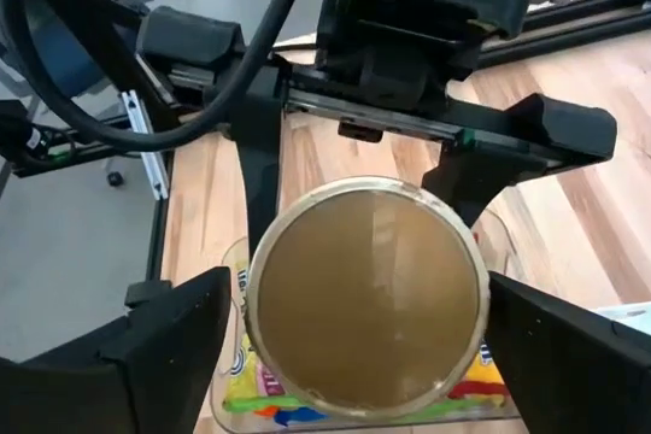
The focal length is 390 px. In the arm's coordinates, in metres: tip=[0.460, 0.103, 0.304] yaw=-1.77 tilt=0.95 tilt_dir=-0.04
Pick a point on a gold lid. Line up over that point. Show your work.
Gold lid: at (368, 293)
Going straight down, the gripper lands at: (356, 285)
Error right in the image ≈ 0.004 m
Error up in the image ≈ -0.007 m
Image right, in the arm's axes = (cos(yaw), sin(yaw)) = (cos(-1.77), sin(-1.77)) = (-0.198, -0.980)
Image up, in the arm's axes = (-sin(yaw), cos(yaw)) = (0.980, -0.198)
Move = error right · image right + error up · image up = 0.004 · (-0.198, -0.980) + (-0.007) · (0.980, -0.198) = (-0.008, -0.003) m
New position = tip + move = (0.460, 0.103) + (-0.008, -0.003) = (0.452, 0.100) m
Length of the move = √((-0.008)² + (-0.003)²) = 0.009 m
Lined up before moving (within 0.02 m)? 0.009 < 0.02, so yes
